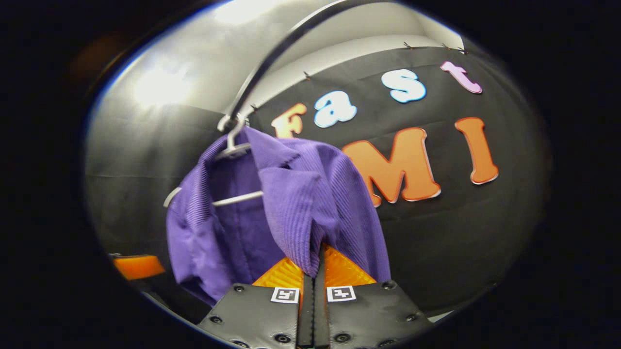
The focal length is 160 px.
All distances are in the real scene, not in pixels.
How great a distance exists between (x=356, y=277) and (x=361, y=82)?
3.047 feet

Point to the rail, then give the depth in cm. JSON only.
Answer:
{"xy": [261, 67], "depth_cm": 15.5}

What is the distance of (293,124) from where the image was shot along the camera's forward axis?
0.90 meters

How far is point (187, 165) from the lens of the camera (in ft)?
2.70

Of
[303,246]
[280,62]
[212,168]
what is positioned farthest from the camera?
[280,62]

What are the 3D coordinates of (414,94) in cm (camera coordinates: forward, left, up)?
(51.1, -48.4, 44.6)

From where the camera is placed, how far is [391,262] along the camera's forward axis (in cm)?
53.2

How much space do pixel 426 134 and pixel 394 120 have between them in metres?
0.16

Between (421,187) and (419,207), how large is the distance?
9.3 cm

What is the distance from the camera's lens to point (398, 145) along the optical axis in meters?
0.56

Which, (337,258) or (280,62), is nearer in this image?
(337,258)

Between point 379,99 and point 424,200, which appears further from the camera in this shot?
point 379,99

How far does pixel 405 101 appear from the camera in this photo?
539mm

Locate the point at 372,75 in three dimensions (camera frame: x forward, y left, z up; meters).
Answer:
(0.633, -0.337, 0.642)

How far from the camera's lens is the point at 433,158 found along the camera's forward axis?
0.48m

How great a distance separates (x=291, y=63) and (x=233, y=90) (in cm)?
105.4

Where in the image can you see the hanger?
(233, 148)

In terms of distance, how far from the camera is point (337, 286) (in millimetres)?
73

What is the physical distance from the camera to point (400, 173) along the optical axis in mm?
555
